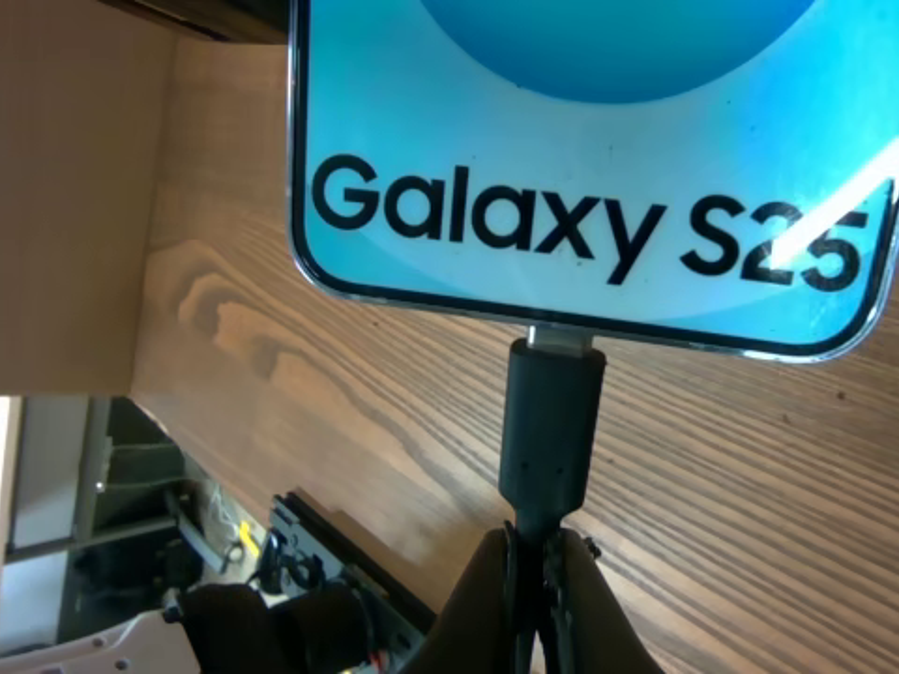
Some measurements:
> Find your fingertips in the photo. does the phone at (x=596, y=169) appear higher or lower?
Higher.
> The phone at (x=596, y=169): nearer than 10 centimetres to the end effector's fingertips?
Yes.
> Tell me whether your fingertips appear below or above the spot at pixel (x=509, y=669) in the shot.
Above.
